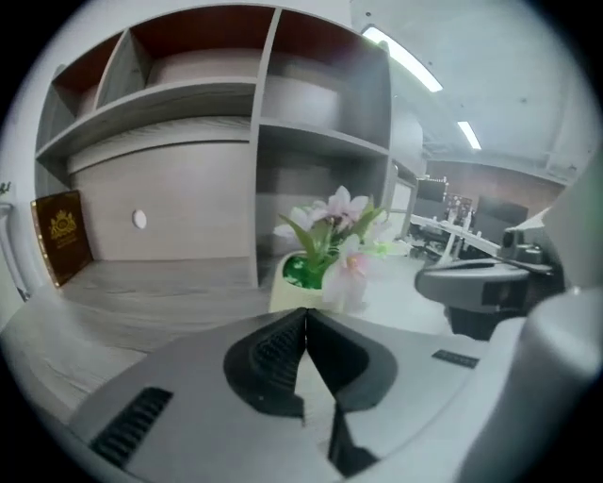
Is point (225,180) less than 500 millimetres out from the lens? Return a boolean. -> true
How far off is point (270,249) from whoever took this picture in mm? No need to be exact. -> 379
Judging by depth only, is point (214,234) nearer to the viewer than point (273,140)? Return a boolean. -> false
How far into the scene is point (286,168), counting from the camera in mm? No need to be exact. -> 317
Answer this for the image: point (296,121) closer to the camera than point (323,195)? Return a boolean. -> true
